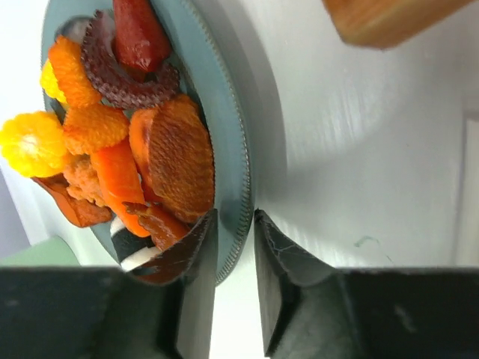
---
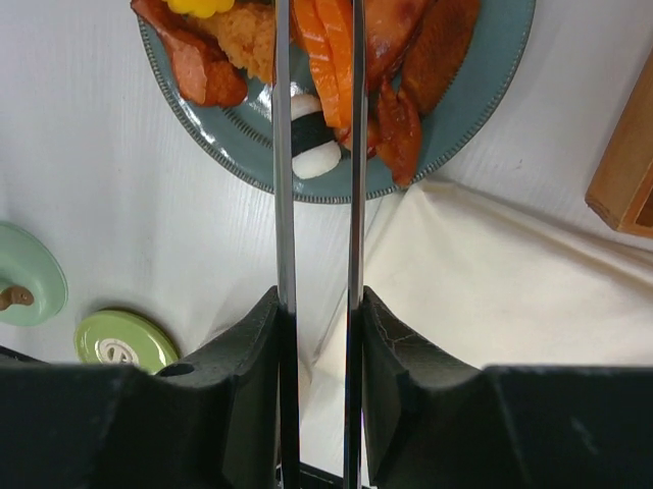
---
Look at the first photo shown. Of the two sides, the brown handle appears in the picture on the right.
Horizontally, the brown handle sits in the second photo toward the left.
